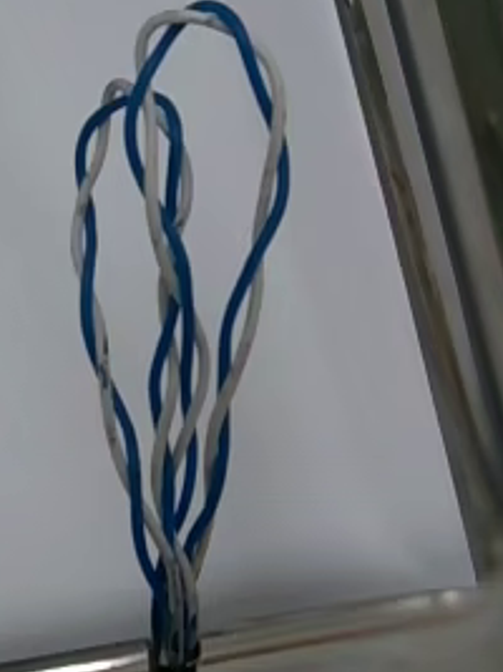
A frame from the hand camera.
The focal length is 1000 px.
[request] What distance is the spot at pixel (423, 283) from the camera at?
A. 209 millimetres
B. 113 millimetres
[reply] A
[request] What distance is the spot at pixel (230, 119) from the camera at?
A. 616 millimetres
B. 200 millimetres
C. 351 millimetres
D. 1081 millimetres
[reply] B
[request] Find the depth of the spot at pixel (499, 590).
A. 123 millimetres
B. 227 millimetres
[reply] B
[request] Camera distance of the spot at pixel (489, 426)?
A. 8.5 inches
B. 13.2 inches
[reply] A
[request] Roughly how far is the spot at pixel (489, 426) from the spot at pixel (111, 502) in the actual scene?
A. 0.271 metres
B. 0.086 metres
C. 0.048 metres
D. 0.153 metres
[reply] B
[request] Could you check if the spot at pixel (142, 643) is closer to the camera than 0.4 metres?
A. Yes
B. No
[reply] A
